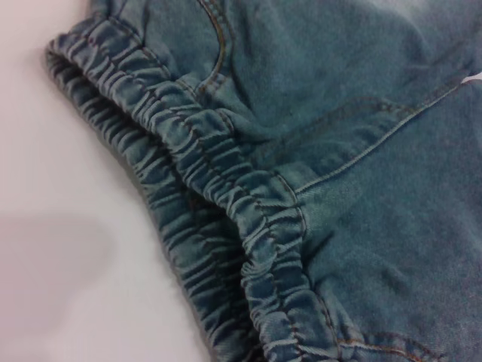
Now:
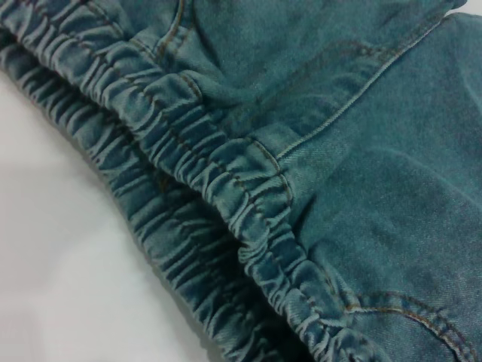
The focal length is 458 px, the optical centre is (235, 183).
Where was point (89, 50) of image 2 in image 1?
[141, 85]
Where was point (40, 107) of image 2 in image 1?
[96, 129]
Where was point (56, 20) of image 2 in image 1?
[116, 60]
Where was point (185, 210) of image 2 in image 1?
[210, 228]
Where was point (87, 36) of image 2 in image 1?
[141, 74]
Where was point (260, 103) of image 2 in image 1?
[285, 143]
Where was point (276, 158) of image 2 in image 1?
[295, 192]
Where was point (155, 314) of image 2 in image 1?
[175, 318]
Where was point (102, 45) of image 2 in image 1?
[152, 82]
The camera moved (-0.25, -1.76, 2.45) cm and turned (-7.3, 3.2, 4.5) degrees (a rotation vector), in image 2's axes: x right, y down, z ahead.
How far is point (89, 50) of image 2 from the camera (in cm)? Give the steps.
In image 1: (141, 85)
Lens distortion: small
With the camera's turn undone = (141, 85) rotated by (7.3, -3.2, -4.5) degrees = (100, 29)
Disparity in y = 29 − 50 = -21 px
Pixels from centre = 29 − 183 = -154 px
Depth = (focal length × move down − pixels from centre × move ahead) ÷ disparity = (458 × (-1.76) − (-154) × 2.45) ÷ (-21) = (-806.08 − (-377.3)) ÷ (-21) = -428.78 ÷ (-21) = 20.4 cm
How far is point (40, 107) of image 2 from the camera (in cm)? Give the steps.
In image 1: (96, 129)
Lens distortion: small
With the camera's turn undone = (96, 129) rotated by (7.3, -3.2, -4.5) degrees = (58, 80)
Disparity in y = 80 − 107 = -27 px
Pixels from centre = 80 − 183 = -103 px
Depth = (focal length × move down − pixels from centre × move ahead) ÷ disparity = (458 × (-1.76) − (-103) × 2.45) ÷ (-27) = (-806.08 − (-252.35)) ÷ (-27) = -553.73 ÷ (-27) = 20.5 cm
